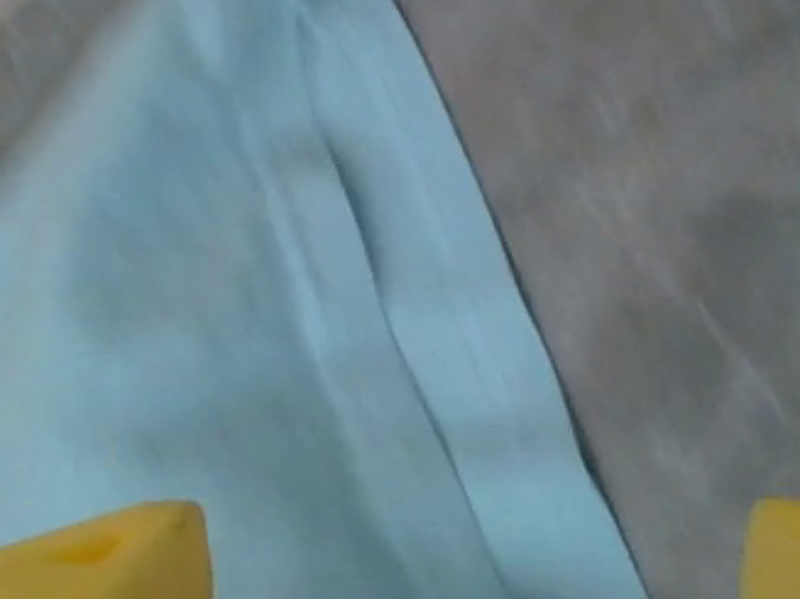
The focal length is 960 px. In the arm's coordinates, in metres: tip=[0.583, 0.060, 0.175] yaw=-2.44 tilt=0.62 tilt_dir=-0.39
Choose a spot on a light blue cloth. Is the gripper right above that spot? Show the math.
Light blue cloth: pixel (231, 292)
Going straight down, the gripper lands at: (664, 376)
Error right in the image ≈ -0.117 m
Error up in the image ≈ 0.021 m
Image right, in the arm's axes = (cos(yaw), sin(yaw)) = (cos(-2.44), sin(-2.44)) = (-0.764, -0.645)
Image up, in the arm's axes = (-sin(yaw), cos(yaw)) = (0.645, -0.764)
Move = error right * image right + error up * image up = -0.117 * (-0.764, -0.645) + 0.021 * (0.645, -0.764) = (0.103, 0.059) m
New position = tip + move = (0.583, 0.060) + (0.103, 0.059) = (0.686, 0.119) m
Distance to move = sqrt(0.103^2 + 0.059^2) = 0.119 m
Lined up (within 0.02 m)? 0.119 >= 0.02, so no
